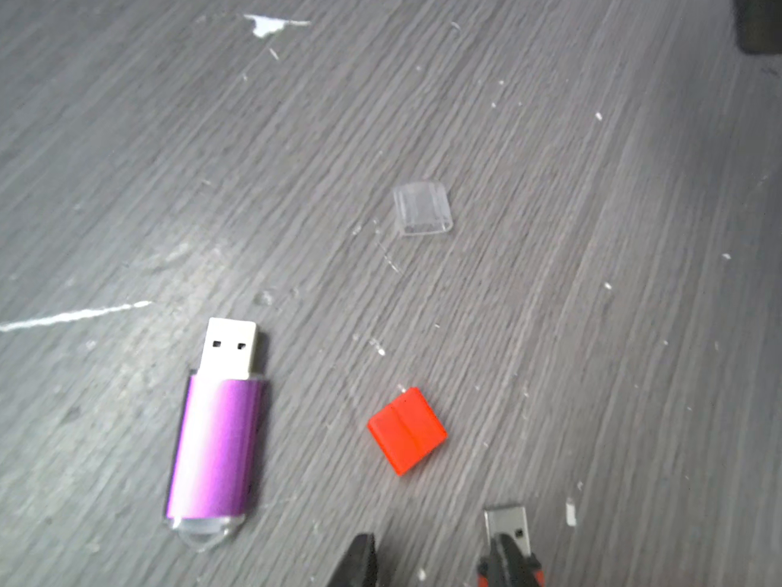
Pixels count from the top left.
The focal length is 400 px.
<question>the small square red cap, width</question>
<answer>1.6 cm</answer>
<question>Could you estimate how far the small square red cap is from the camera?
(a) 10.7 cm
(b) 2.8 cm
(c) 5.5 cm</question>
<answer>a</answer>
